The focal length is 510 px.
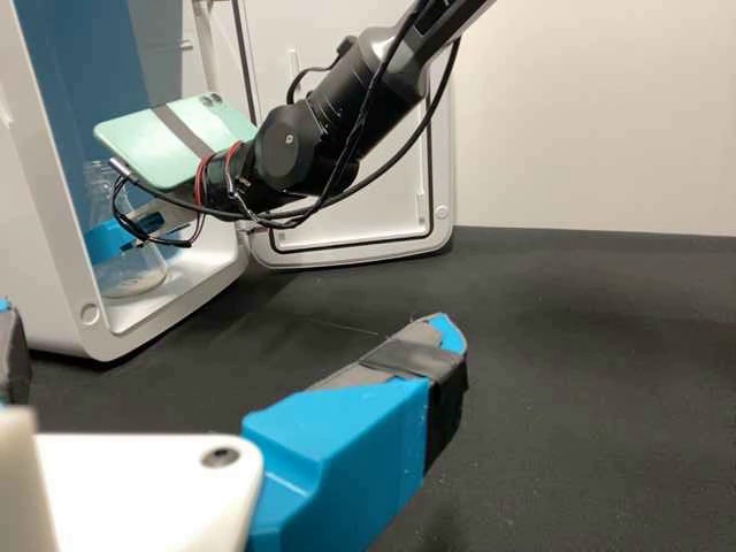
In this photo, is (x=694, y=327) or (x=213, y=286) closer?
(x=694, y=327)

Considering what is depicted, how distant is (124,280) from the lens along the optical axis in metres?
0.557

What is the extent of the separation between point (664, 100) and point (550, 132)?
0.442ft

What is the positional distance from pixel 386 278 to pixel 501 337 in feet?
0.625

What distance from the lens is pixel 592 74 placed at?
668 mm

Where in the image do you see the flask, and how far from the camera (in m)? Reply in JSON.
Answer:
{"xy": [139, 274], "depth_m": 0.566}

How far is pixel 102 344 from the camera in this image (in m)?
0.457

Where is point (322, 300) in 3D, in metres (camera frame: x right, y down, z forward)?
(-0.048, 0.026, 0.577)

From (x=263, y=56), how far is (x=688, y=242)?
1.855 feet

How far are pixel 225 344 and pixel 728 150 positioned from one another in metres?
0.643

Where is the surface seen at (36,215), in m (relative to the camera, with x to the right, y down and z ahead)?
(-0.249, -0.047, 0.395)

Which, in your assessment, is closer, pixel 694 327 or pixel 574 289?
pixel 694 327

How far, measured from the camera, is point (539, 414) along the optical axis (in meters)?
0.363

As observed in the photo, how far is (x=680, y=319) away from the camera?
0.475m

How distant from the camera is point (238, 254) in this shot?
651 mm

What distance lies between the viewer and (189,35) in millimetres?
578

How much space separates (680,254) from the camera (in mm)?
619

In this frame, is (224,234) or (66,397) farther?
(224,234)
